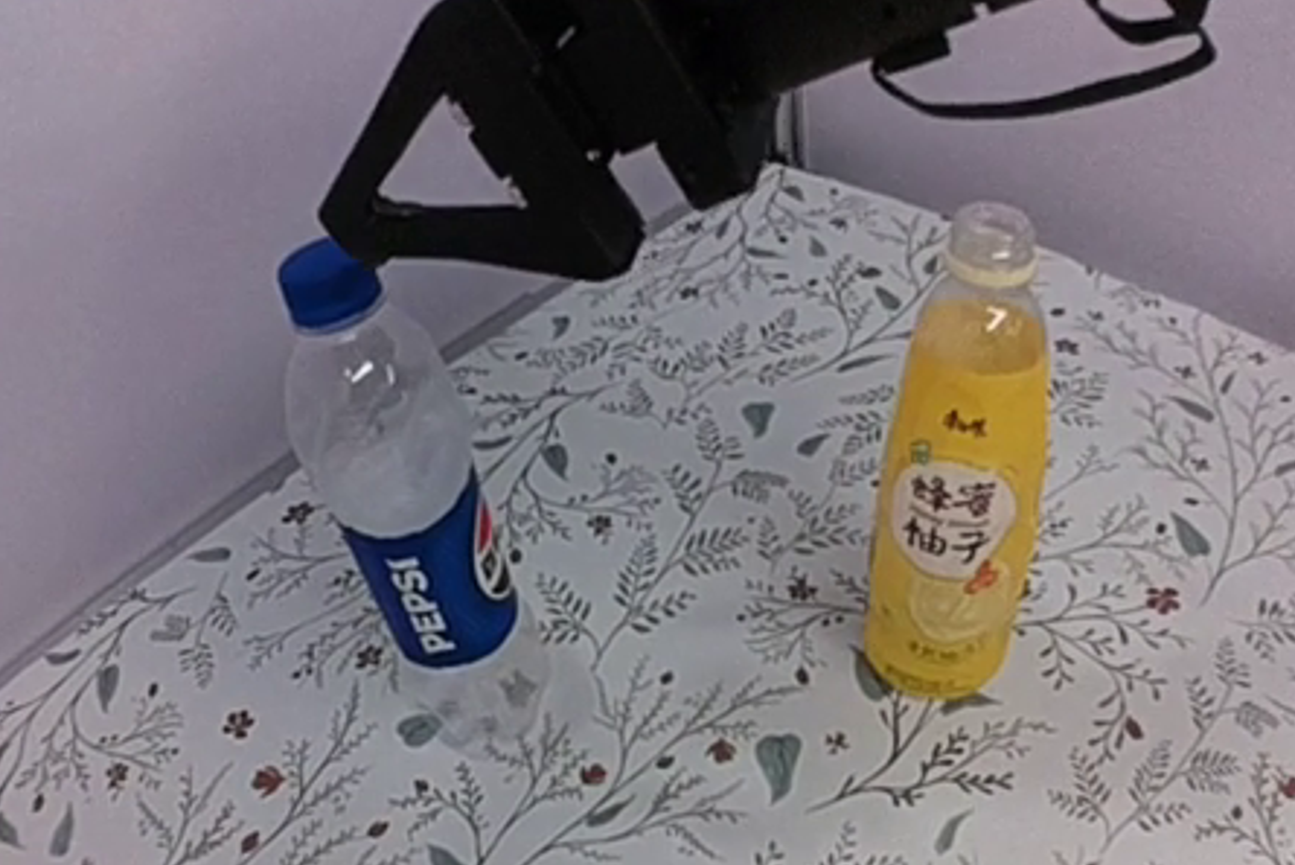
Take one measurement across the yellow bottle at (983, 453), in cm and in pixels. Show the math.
Real size ≈ 5.8 cm
Edge pixels: (888, 442), (1047, 462)
Apparent size = √((1047 - 888)² + (462 - 442)²) = 160 px
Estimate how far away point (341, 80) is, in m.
0.528
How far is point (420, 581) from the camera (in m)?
0.346
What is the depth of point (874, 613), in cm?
41.1
